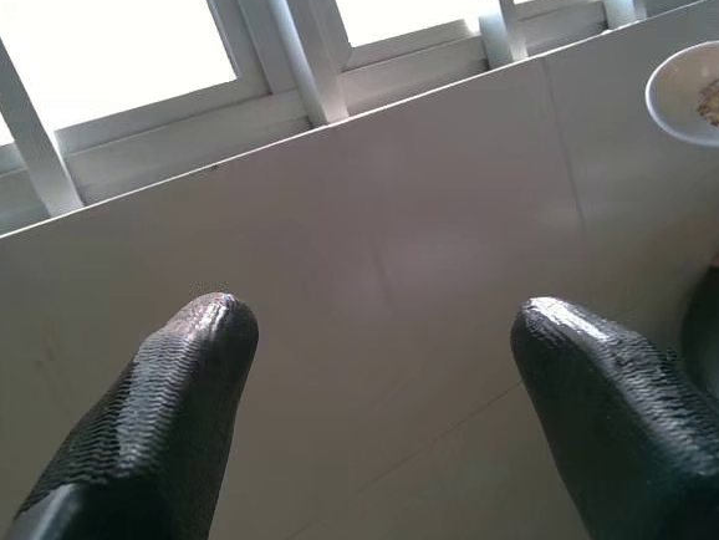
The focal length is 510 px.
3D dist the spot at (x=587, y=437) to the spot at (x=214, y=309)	2.6 inches
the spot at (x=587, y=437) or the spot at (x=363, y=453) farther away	the spot at (x=363, y=453)
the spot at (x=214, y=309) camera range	3.7 inches
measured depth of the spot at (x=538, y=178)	16.0 inches
